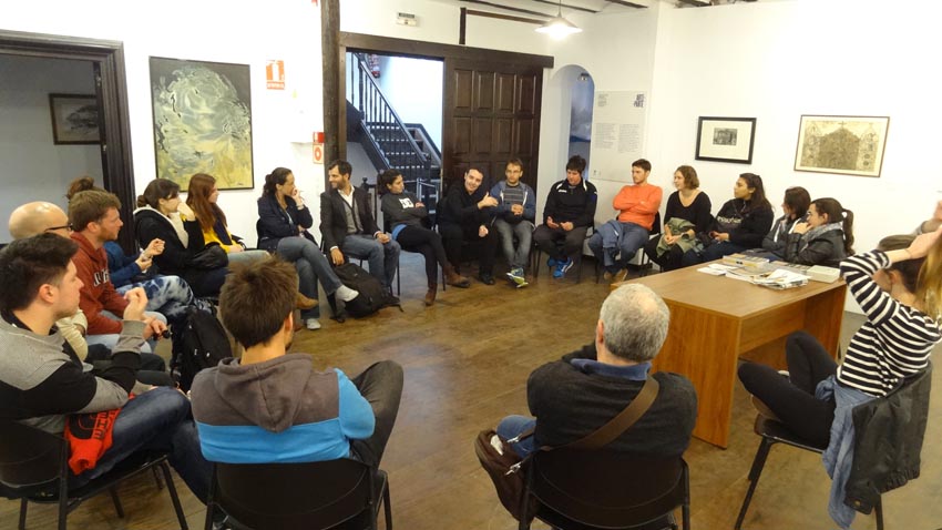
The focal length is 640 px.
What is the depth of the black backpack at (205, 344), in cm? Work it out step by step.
Edge pixels: (189, 308), (188, 390)
True span ≈ 38.7 cm
Span in the image = √((189 - 188)² + (390 - 308)²) = 82 px
Distance = focal length × true span / span in the image = 640 × 38.7 / 82 = 302.0 cm
